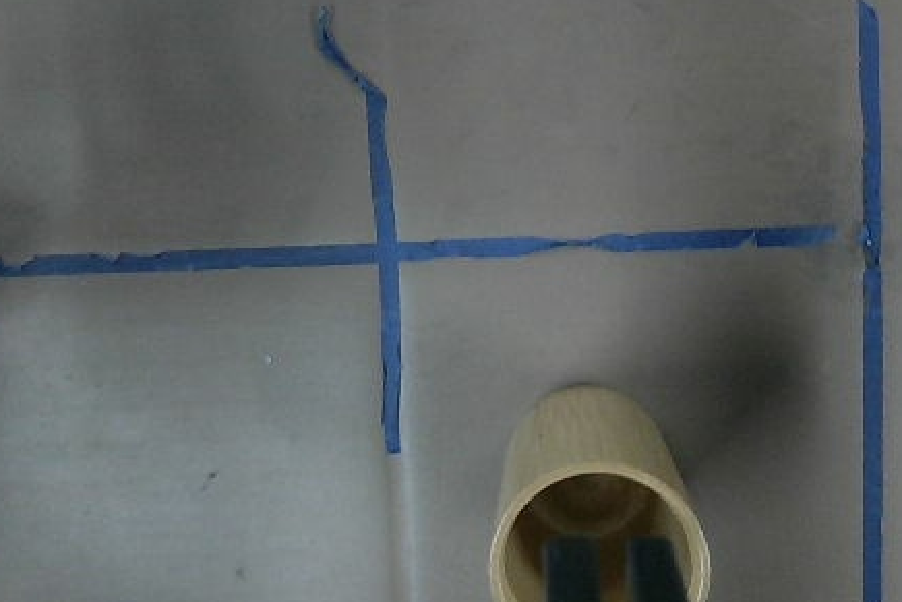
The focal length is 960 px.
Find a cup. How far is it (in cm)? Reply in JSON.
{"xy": [590, 468], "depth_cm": 34.6}
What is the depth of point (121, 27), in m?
0.457
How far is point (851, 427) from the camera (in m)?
0.473
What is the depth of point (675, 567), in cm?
14.3
